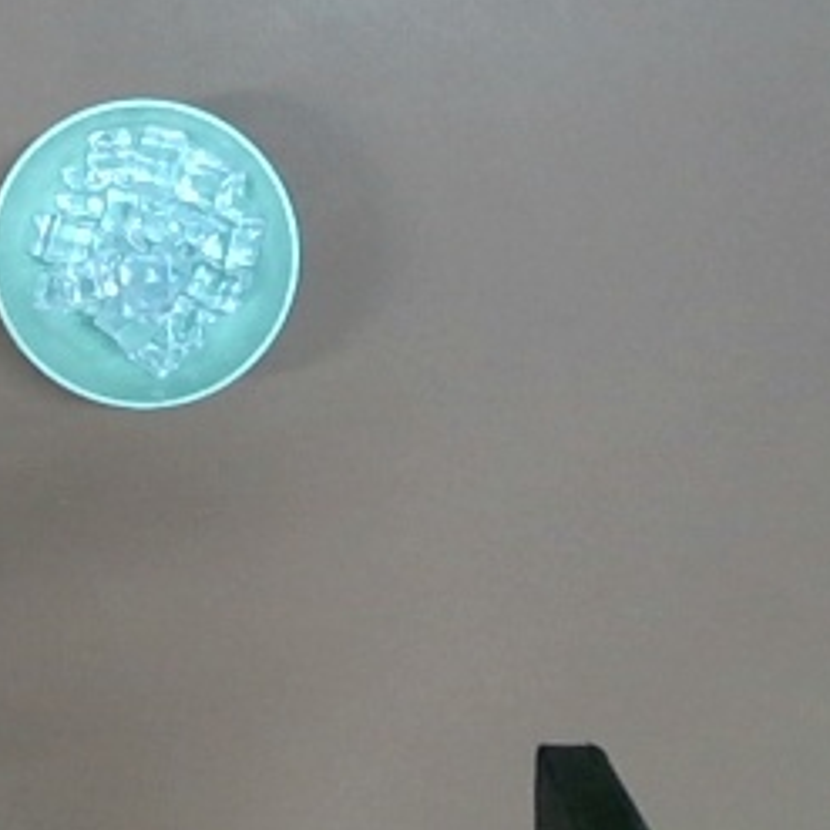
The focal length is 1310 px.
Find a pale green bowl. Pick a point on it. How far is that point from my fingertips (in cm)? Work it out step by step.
Where the fingertips would meet: at (154, 774), depth ≈ 16.4 cm
Pale green bowl: at (72, 354), depth ≈ 58.3 cm
Ahead = object depth - fingertip depth = 58.3 - 16.4 = 41.9 cm
Right of the fingertips ≈ -6.4 cm
Down from the fingertips ≈ -3.6 cm
Total distance = sqrt(ahead^2 + right^2 + down^2) = sqrt(41.9^2 + (-6.4)^2 + (-3.6)^2) = 42.5 cm
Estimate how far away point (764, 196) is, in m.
0.608
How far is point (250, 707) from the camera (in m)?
0.645
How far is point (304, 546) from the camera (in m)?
0.632
